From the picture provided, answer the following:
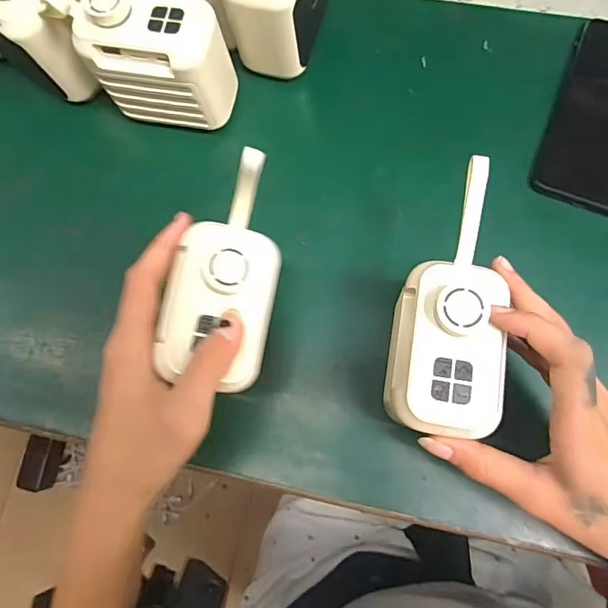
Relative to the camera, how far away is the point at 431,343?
24.6 centimetres

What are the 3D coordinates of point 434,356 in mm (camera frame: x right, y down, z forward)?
(65, 25, 246)

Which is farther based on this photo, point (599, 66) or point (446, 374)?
point (599, 66)

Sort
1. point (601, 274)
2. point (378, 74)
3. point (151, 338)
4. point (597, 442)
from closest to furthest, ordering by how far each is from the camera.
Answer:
point (597, 442)
point (151, 338)
point (601, 274)
point (378, 74)

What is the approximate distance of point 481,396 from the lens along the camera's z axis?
0.794 ft

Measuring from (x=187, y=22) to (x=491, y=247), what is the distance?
266 millimetres

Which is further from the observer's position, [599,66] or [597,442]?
[599,66]

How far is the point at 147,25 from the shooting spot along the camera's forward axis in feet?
0.988

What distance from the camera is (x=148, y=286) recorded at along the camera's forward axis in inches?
10.38

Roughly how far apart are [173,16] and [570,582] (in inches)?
20.39

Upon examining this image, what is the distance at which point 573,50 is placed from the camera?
1.200ft

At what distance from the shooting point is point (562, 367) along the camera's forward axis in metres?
0.219

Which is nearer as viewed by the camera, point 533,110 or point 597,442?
point 597,442

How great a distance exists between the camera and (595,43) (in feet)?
1.190

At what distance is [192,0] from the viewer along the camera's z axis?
305 millimetres

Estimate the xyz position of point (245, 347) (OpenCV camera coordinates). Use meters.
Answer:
(-0.030, 0.021, 0.260)

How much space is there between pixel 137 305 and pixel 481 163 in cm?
19.2

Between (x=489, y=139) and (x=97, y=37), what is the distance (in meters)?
0.281

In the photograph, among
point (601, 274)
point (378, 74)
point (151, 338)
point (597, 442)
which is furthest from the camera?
point (378, 74)

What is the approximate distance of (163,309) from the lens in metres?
0.265

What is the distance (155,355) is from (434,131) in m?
0.268

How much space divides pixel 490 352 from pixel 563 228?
0.531 ft

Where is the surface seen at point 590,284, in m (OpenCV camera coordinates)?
(0.210, -0.015, 0.351)
